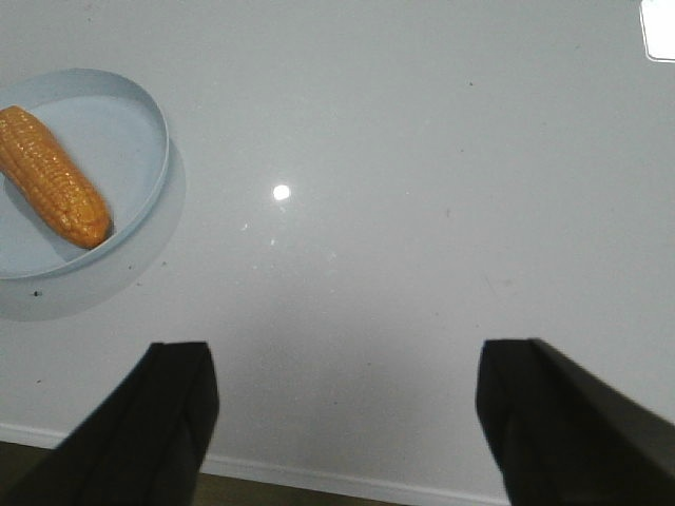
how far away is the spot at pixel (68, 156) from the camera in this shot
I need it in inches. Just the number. 16.1
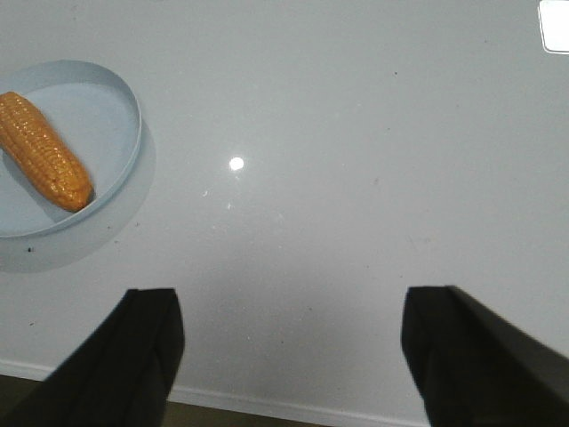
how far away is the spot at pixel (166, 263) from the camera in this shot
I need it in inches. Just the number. 13.5
